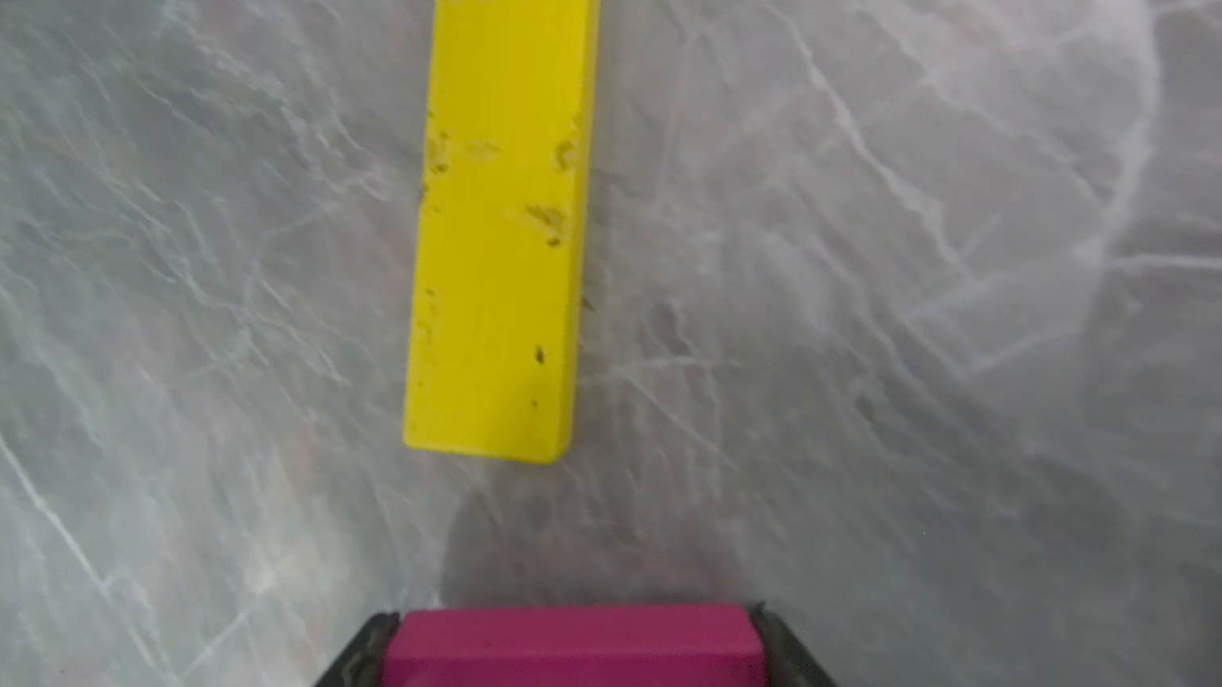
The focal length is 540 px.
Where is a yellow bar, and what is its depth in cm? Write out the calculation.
Location: (516, 3)
Edges: (423, 182), (585, 194)
Size in pixels = sqrt((585 - 423)^2 + (194 - 182)^2) = 162 px
True size: about 2.8 cm
Distance = focal length * true size / size in pixels = 540 * 2.8 / 162 = 9.3 cm
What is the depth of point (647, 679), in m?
0.078
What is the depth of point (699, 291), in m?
0.099
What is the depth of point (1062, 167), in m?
0.089
